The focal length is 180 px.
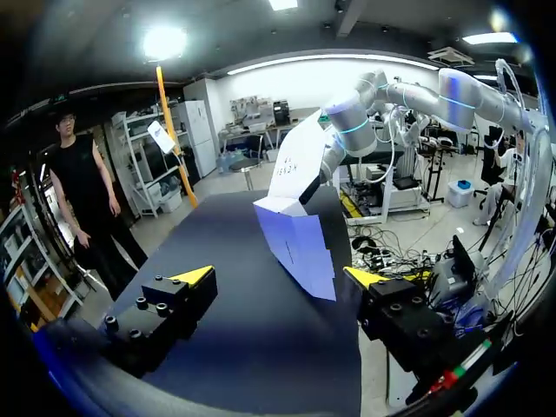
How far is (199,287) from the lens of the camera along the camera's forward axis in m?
0.087

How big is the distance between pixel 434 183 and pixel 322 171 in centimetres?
253.0

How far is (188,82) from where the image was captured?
3992 mm

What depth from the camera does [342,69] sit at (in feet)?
12.103

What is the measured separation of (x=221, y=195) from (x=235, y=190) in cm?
219.1

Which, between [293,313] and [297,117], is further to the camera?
[297,117]

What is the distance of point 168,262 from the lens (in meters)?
0.515

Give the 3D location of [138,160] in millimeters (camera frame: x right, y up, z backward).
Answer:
(-2373, 733, -2362)

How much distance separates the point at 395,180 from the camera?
1640 mm

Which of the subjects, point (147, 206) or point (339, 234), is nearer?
point (339, 234)

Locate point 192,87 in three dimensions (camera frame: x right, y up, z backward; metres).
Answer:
(-2.442, 3.269, -3.970)

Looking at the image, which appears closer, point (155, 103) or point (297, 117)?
point (155, 103)

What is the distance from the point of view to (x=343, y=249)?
0.464 m

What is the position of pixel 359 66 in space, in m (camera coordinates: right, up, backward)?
(2.133, 3.678, -3.549)

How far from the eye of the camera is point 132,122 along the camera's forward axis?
2.107m

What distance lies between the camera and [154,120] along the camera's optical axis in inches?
104.43

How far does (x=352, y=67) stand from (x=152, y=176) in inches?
208.69

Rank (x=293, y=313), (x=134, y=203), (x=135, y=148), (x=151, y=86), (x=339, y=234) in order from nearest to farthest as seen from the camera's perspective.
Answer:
(x=293, y=313) < (x=339, y=234) < (x=135, y=148) < (x=134, y=203) < (x=151, y=86)

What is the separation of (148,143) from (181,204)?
130.8cm

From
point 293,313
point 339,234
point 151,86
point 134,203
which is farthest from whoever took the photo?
point 151,86

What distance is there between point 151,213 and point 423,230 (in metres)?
3.966

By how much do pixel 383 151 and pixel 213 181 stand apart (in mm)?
3411

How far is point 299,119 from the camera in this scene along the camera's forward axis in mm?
4412
